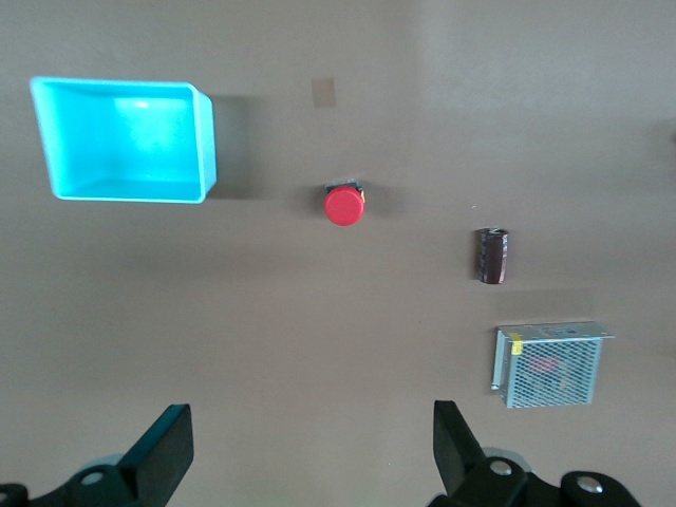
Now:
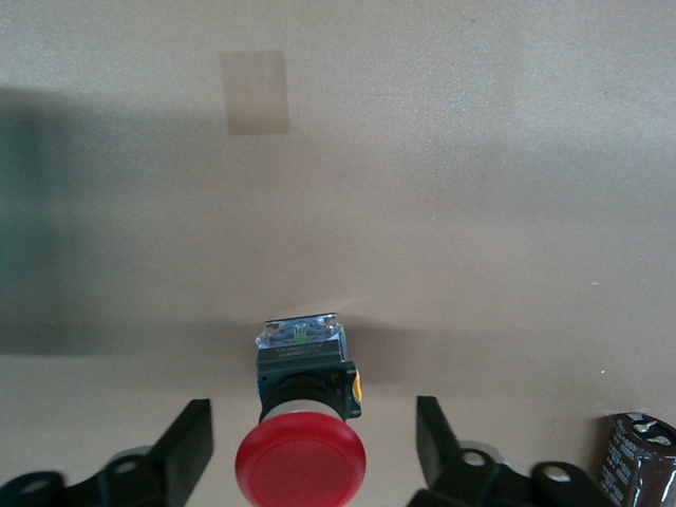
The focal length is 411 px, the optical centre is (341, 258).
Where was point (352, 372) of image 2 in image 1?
[360, 189]
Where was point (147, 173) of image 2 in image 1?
[284, 123]
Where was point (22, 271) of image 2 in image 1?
[236, 163]
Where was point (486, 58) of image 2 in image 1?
[407, 74]
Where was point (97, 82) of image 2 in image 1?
[268, 91]
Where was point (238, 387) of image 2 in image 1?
[315, 213]
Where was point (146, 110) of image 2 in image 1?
[284, 100]
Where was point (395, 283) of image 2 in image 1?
[378, 165]
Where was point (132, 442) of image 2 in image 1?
[272, 239]
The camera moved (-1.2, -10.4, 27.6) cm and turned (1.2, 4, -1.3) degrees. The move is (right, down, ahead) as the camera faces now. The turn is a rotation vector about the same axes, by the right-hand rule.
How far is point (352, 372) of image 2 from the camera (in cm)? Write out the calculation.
Same point in image 1: (360, 189)
Lens distortion: small
Without the rotation = (360, 189) rotated by (-1.2, -4, 1.3) degrees = (333, 198)
Shift in y = 198 − 372 = -174 px
Pixels from centre = 198 − 258 = -60 px
Depth = (focal length × move down − pixels from centre × move ahead) ÷ shift = (411 × (-10.4) − (-60) × 27.6) ÷ (-174) = (-4274.4 − (-1656)) ÷ (-174) = -2618.4 ÷ (-174) = 15.0 cm
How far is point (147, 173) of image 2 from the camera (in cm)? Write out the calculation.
Same point in image 1: (284, 123)
Lens distortion: small
Without the rotation = (284, 123) rotated by (-1.2, -4, 1.3) degrees = (258, 129)
Shift in x = 258 − 147 = 111 px
Pixels from centre = 258 − 341 = -83 px
Depth = (focal length × move right − pixels from centre × move ahead) ÷ shift = (411 × (-1.2) − (-83) × 27.6) ÷ 111 = (-493.2 − (-2290.8)) ÷ 111 = 1797.6 ÷ 111 = 16.2 cm
